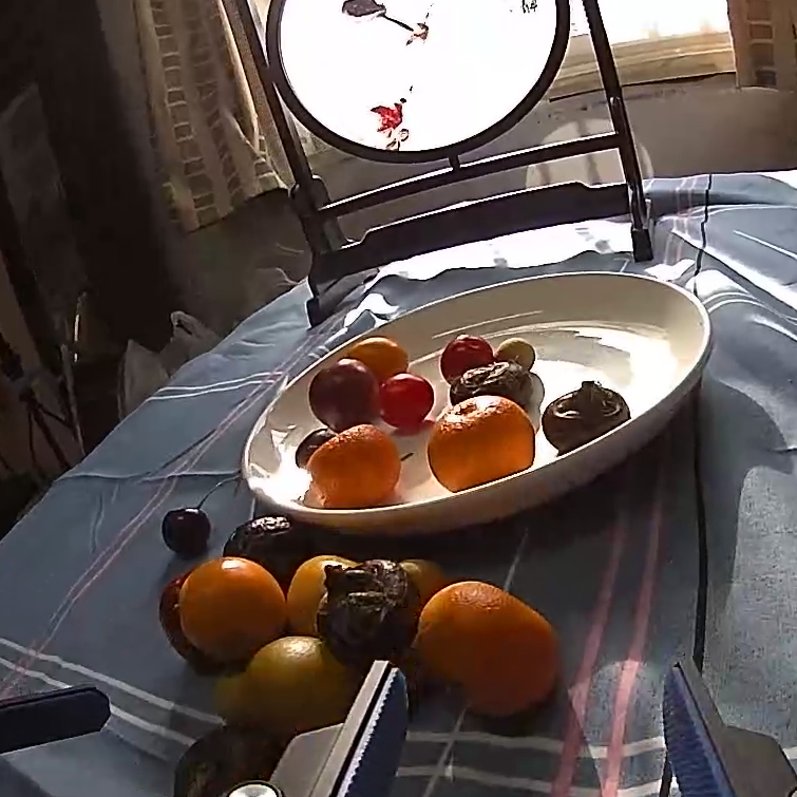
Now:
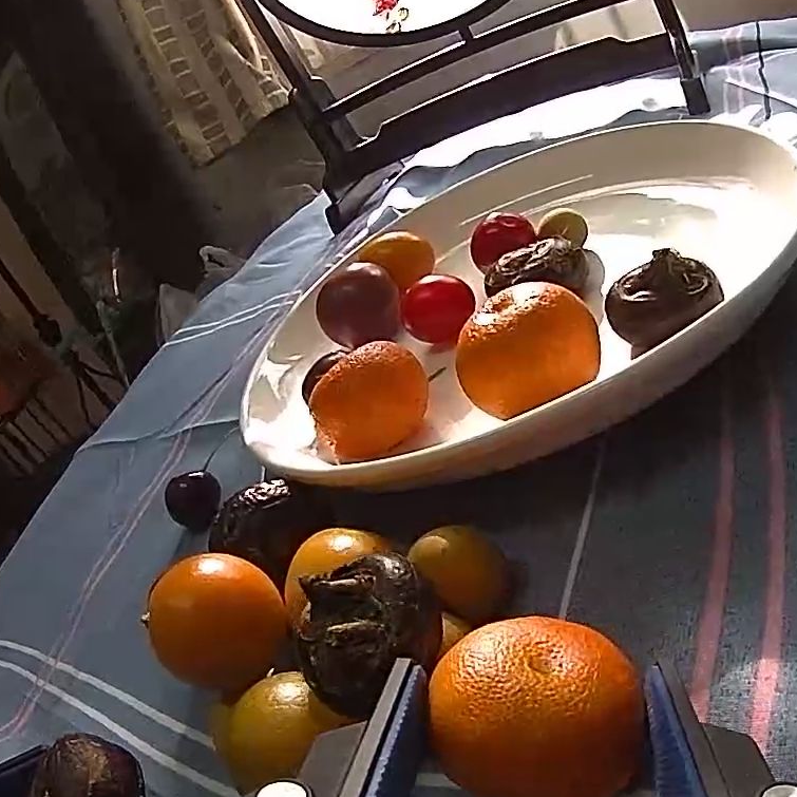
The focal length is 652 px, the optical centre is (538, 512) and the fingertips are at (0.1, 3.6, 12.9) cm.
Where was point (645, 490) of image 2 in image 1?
[558, 550]
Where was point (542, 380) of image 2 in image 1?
[489, 467]
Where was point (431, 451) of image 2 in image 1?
[398, 507]
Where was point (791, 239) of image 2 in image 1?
[683, 380]
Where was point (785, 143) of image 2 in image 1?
[700, 300]
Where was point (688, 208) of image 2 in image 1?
[612, 349]
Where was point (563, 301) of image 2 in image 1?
[511, 412]
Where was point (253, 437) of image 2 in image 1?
[257, 484]
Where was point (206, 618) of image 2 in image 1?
[228, 601]
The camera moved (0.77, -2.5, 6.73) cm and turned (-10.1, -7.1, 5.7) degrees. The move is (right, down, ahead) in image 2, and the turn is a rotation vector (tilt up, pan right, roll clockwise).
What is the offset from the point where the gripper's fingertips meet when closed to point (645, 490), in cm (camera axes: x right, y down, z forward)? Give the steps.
Same point in image 1: (558, 550)
Lens distortion: small
With the camera's turn undone = (558, 550) rotated by (10.1, 7.1, -5.7) degrees = (638, 428)
Shift in y = 428 - 490 = -62 px
Pixels from centre = 428 - 512 = -84 px
Depth = (focal length * move down - pixels from centre * move ahead) / shift = (652 * (-2.5) - (-84) * 6.73) / (-62) = (-1630 - (-565.32)) / (-62) = -1064.68 / (-62) = 17.2 cm
Right of the camera = (x - centre x) * depth / focal length = (645 - 538) * 17.2 / 652 = 2.8 cm
Down from the camera = (y - centre y) * depth / focal length = (490 - 512) * 17.2 / 652 = -0.6 cm
From the fingertips = (right, down, depth) - fingertips = (2.8, -0.6, 17.2) - (0.1, 3.6, 12.9) = (2.7, -4.2, 4.3) cm
Between the fingers? no
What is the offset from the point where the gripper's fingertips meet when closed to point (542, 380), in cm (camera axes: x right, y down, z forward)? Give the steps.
Same point in image 1: (489, 467)
Lens distortion: small
With the camera's turn undone = (489, 467) rotated by (10.1, 7.1, -5.7) degrees = (560, 350)
Shift in y = 350 - 380 = -30 px
Pixels from centre = 350 - 512 = -162 px
Depth = (focal length * move down - pixels from centre * move ahead) / shift = (652 * (-2.5) - (-162) * 6.73) / (-30) = (-1630 - (-1090.26)) / (-30) = -539.74 / (-30) = 18.0 cm
Right of the camera = (x - centre x) * depth / focal length = (542 - 538) * 18.0 / 652 = 0.1 cm
Down from the camera = (y - centre y) * depth / focal length = (380 - 512) * 18.0 / 652 = -3.6 cm
From the fingertips = (right, down, depth) - fingertips = (0.1, -3.6, 18.0) - (0.1, 3.6, 12.9) = (0.0, -7.2, 5.1) cm
Between the fingers? no
